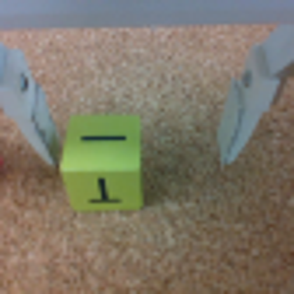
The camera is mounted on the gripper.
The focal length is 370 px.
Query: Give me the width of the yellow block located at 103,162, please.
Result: 1.3 in.
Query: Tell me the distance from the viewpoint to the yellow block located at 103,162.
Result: 6.0 in.
